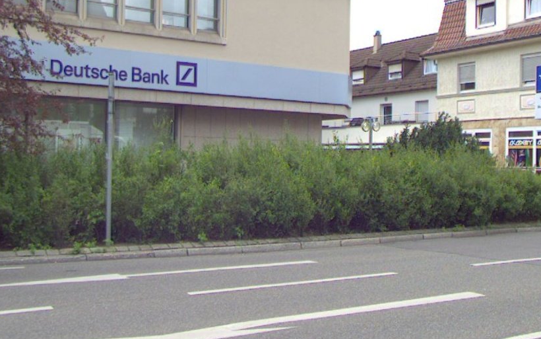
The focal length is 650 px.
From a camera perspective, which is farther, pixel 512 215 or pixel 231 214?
pixel 512 215

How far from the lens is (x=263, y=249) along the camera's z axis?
34.7 ft

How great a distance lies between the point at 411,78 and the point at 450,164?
28.7m

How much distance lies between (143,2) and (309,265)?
10.3 m

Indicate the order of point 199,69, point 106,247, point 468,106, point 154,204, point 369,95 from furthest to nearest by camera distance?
point 369,95 > point 468,106 > point 199,69 > point 154,204 > point 106,247

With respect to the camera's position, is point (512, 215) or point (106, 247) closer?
point (106, 247)

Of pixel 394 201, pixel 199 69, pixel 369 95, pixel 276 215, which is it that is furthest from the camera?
pixel 369 95

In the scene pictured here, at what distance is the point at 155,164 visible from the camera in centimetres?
1210

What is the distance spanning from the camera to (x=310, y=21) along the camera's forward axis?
19.5 metres

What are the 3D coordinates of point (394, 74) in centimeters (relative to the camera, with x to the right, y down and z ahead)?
(833, -616, 4397)

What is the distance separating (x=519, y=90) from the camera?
31.8 meters

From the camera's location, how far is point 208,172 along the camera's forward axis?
12.5m

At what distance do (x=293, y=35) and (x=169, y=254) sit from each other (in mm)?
10734

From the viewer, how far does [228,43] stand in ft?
58.9

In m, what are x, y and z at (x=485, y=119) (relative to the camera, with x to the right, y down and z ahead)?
(10.90, -2.45, 33.55)

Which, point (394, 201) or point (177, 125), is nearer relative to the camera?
point (394, 201)

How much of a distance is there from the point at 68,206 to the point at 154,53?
288 inches

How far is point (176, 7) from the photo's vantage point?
17.3 metres

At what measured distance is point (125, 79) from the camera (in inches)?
638

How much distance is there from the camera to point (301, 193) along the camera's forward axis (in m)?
12.2

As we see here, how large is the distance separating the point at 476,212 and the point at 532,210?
244 centimetres

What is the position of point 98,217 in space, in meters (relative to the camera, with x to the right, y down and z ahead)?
(-3.16, 0.85, 11.80)

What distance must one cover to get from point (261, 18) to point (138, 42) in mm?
3882
